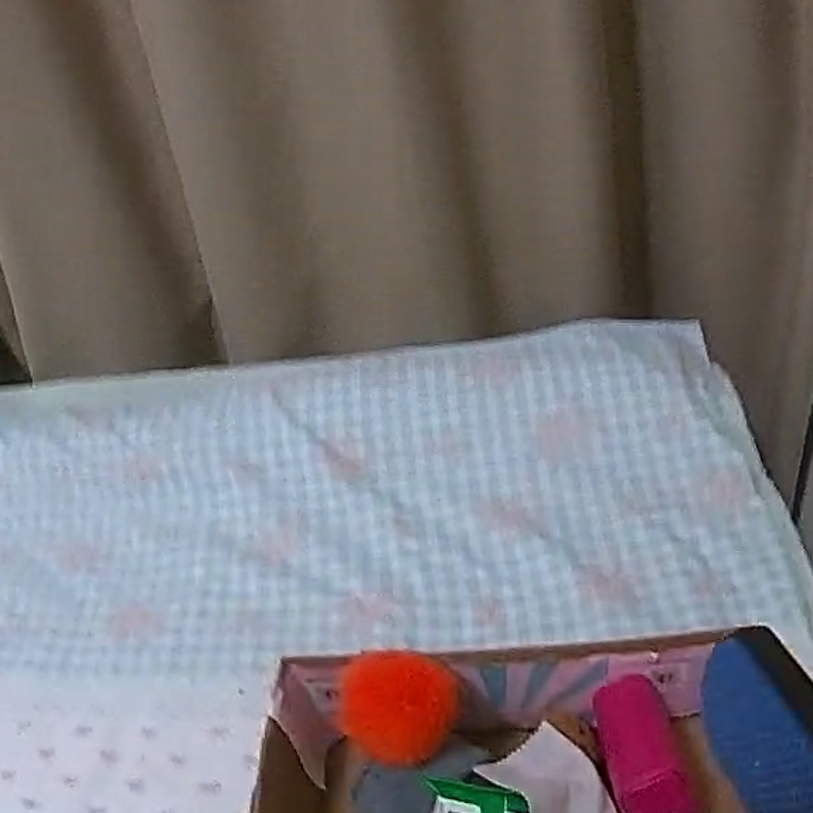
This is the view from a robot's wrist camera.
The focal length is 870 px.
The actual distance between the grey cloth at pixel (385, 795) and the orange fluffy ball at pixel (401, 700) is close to 6.4 cm.
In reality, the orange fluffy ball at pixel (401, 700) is 7.0 cm wide.
